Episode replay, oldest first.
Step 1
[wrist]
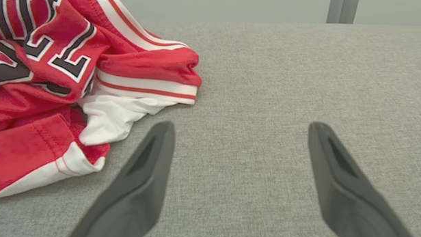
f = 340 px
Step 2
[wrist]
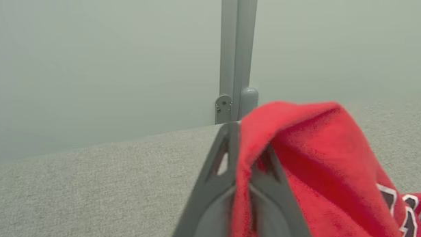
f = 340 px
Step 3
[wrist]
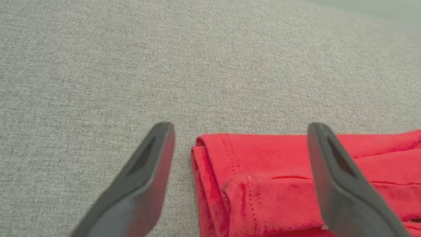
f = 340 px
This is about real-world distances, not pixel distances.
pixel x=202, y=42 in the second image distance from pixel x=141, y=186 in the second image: 28.6 centimetres.
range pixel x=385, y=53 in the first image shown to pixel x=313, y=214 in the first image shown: 22.7 centimetres.
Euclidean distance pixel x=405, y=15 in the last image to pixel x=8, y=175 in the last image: 74.6 centimetres.
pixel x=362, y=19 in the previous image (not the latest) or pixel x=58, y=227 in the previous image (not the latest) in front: Pixel x=58, y=227 in the previous image (not the latest).
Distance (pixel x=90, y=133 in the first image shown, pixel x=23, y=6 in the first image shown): 9.4 centimetres.
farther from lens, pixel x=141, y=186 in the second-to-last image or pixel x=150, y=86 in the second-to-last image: Pixel x=150, y=86 in the second-to-last image.
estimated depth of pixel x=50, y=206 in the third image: 16.1 centimetres.
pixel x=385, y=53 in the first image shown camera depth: 34.0 centimetres.
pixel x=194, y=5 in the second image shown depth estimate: 47.4 centimetres.
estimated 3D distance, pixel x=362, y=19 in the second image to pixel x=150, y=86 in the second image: 37.1 centimetres.
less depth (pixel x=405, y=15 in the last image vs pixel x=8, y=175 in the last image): Pixel x=8, y=175 in the last image.
